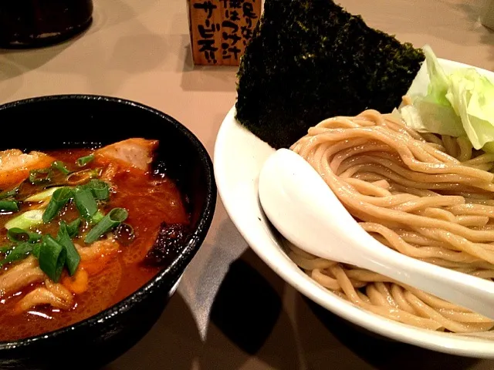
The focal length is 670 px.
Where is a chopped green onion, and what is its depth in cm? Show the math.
Location: (69, 248)
Opposite edges: (61, 222), (75, 272)
Size in the image = sqrt((75 - 61)**2 + (272 - 222)**2) = 52 px
Real size ~ 2.6 cm
Depth = focal length * real size / size in the image = 670 * 2.6 / 52 = 33.5 cm
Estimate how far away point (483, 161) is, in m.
0.374
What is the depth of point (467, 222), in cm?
35.8
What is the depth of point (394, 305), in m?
0.335
